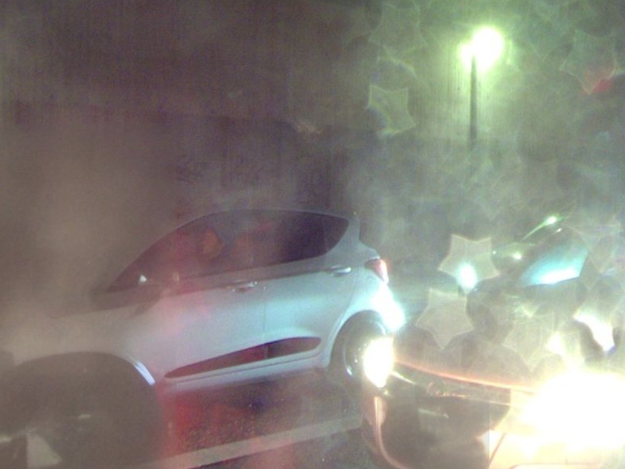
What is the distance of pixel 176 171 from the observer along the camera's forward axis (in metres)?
12.3

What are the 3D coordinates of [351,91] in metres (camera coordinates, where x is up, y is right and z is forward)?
(2.51, 0.72, 14.33)

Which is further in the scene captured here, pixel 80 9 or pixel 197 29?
pixel 197 29

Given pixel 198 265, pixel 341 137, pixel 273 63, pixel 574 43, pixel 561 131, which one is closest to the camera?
pixel 198 265

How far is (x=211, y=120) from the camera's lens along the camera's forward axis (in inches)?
496

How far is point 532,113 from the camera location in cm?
1761

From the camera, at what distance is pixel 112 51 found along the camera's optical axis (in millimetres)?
11579

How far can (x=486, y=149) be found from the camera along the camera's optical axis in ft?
54.7

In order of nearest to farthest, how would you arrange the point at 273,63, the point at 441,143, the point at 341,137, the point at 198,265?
the point at 198,265, the point at 273,63, the point at 341,137, the point at 441,143

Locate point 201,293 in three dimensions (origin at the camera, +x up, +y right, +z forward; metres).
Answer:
(-0.39, -0.75, 5.54)

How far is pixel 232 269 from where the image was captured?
18.8 ft

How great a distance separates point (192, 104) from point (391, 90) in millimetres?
4263

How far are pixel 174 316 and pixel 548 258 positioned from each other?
250cm

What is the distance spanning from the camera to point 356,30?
14319 mm

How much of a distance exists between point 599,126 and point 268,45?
32.8 feet

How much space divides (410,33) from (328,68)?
2199 mm

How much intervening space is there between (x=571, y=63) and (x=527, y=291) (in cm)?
1534

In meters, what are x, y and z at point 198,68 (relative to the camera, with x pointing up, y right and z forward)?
(2.48, -1.76, 12.39)

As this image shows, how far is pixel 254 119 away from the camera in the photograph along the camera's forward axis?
1308cm

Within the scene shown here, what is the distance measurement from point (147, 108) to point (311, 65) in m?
3.16

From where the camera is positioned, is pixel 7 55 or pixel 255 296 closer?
pixel 255 296

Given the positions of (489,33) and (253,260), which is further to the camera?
(489,33)

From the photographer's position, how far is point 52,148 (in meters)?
11.1
